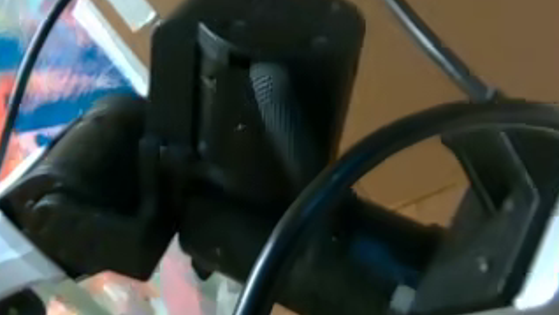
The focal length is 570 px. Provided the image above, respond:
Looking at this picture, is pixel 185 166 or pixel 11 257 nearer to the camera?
pixel 185 166

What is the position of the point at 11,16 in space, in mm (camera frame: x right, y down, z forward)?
(-435, -229, 893)

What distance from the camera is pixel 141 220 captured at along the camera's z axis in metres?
0.234

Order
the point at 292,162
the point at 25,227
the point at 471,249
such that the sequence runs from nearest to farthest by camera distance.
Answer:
the point at 471,249 < the point at 292,162 < the point at 25,227

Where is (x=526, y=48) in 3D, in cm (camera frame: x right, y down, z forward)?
(34.1, -15.1, 85.3)

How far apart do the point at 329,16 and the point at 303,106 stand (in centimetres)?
3.9

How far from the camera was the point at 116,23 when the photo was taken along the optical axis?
2.936ft

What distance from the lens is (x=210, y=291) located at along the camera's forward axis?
46.44 inches

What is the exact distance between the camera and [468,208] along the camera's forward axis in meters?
0.199

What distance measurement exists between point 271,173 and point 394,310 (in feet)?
0.222

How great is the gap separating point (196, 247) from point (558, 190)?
139 mm

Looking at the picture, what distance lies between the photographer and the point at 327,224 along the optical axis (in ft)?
0.749

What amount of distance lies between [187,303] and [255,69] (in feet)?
3.581

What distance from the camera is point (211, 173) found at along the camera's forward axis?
0.719ft

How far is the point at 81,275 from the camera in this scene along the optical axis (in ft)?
0.836

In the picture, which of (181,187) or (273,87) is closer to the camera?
(273,87)

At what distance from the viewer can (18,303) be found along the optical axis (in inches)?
16.59

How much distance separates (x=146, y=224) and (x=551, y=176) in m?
0.147

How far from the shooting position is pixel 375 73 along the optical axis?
88.4cm

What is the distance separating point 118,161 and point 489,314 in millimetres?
160

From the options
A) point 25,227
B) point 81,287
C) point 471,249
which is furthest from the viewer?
point 81,287

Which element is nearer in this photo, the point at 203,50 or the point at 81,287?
the point at 203,50

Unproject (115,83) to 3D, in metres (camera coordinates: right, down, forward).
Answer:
(-0.276, -0.123, 0.938)
